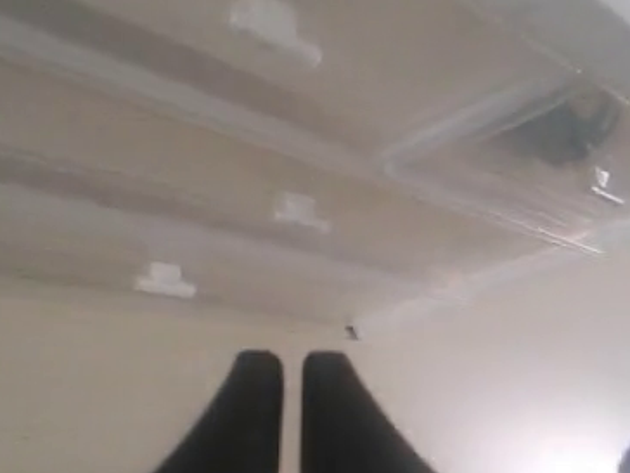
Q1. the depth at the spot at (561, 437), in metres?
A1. 0.639 m

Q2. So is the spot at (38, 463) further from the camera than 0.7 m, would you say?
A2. no

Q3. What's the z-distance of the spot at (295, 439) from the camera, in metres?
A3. 0.109 m

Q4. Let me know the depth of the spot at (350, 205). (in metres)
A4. 0.310 m

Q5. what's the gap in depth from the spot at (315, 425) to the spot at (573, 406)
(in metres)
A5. 0.578 m

